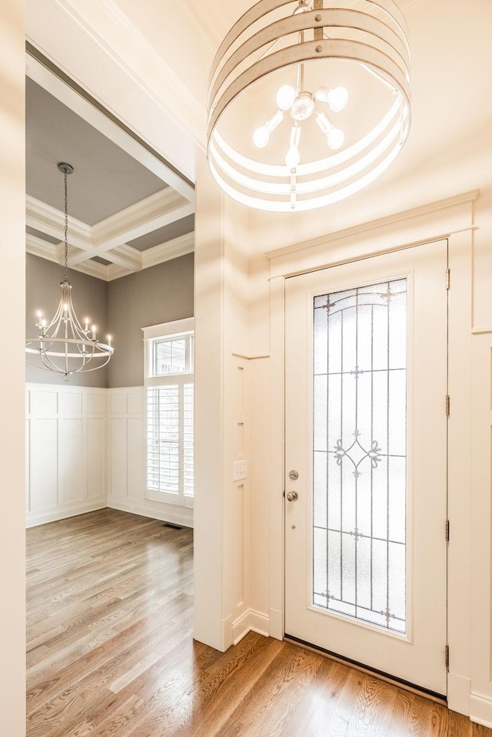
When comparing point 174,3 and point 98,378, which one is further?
point 98,378

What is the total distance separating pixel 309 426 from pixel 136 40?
2.18m

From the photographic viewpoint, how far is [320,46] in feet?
2.77

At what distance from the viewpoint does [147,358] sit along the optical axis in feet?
16.7

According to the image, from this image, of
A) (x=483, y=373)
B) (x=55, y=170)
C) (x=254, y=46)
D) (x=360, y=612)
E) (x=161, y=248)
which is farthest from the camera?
(x=161, y=248)

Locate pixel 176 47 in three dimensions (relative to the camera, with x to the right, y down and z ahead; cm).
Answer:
(-38, -176, 201)

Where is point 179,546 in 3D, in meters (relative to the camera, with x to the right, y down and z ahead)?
(-0.71, 1.90, 3.92)

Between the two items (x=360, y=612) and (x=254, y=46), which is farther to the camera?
(x=360, y=612)

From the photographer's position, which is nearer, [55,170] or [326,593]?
[326,593]

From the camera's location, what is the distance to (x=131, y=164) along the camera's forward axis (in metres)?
3.37

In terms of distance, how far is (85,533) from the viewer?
4.36 metres

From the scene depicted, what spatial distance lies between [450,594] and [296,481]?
3.07ft

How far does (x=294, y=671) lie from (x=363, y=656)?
0.39 meters

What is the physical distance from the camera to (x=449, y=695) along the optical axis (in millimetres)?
1771

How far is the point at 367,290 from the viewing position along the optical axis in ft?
6.93

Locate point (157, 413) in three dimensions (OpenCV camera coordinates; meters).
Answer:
(-1.19, 0.60, 4.95)

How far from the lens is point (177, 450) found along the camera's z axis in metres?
4.66

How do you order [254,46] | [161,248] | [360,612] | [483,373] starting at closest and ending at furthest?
1. [254,46]
2. [483,373]
3. [360,612]
4. [161,248]

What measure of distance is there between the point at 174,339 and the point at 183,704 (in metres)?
3.79

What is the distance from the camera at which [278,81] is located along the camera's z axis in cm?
246

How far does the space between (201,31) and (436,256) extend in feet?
6.27

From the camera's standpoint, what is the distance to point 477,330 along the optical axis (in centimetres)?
176

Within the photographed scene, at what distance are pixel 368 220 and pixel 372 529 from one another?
5.69 ft
